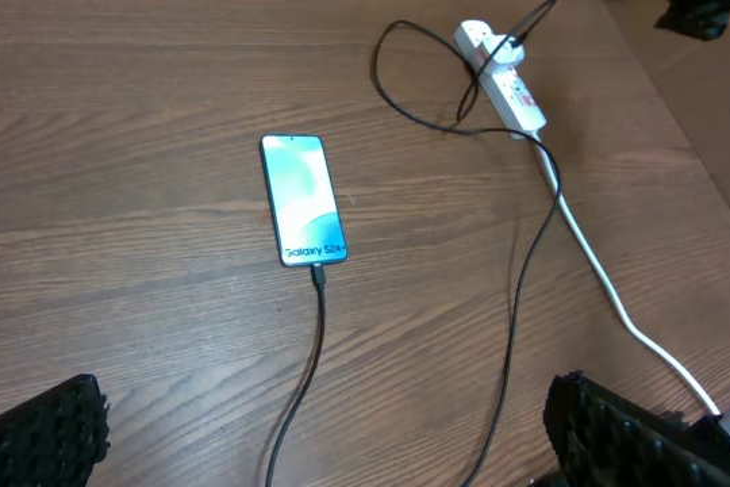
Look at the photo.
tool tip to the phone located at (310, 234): 38.4 cm
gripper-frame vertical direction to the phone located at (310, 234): down
